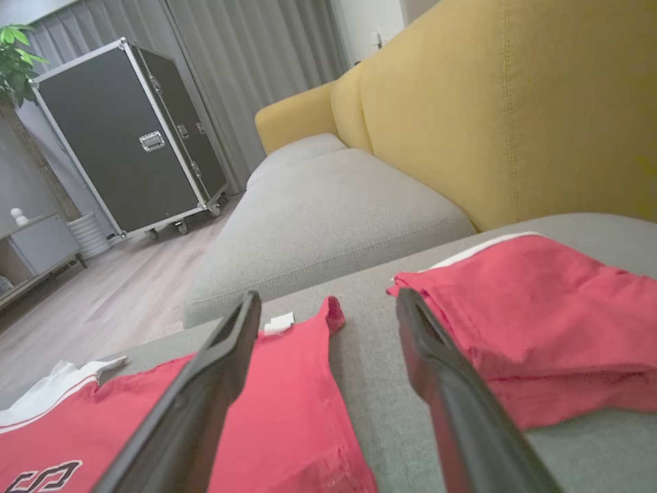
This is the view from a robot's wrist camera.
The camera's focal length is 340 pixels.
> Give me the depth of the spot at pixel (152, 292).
Its depth is about 5.5 ft.
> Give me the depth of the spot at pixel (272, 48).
Its depth is about 10.5 ft.
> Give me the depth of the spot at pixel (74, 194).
Its depth is about 10.2 ft.
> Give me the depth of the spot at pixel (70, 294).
Its depth is about 7.0 ft.
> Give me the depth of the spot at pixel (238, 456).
Its depth is about 0.6 ft.
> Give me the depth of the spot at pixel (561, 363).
Its depth is about 0.6 ft.
